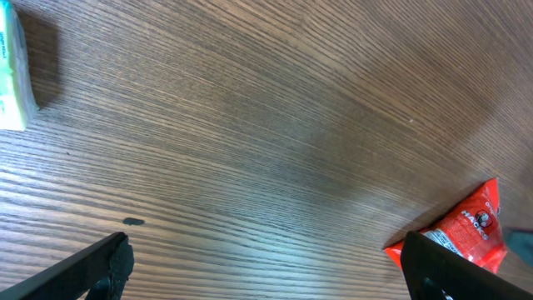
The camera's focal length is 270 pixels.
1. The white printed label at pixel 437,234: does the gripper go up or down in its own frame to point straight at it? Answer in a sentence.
For pointing at the white printed label at pixel 437,234, the required vertical shift in the gripper frame is down.
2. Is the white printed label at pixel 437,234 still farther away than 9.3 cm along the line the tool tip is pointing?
Yes
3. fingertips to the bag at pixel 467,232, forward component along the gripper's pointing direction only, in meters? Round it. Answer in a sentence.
Along the gripper's pointing direction, the bag at pixel 467,232 lies ahead of the fingertips by 0.15 m.
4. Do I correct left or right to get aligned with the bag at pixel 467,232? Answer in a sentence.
With respect to the fingers, the bag at pixel 467,232 is located on the right.
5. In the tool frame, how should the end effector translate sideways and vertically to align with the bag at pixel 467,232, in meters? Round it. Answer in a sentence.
In the gripper's frame, pointing the fingers straight at the bag at pixel 467,232 calls for a shift of 0.22 m right and 0.13 m down.
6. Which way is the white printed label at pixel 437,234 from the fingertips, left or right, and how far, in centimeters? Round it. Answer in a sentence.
The side offset from the fingertips to the white printed label at pixel 437,234 works out to 18 cm right.
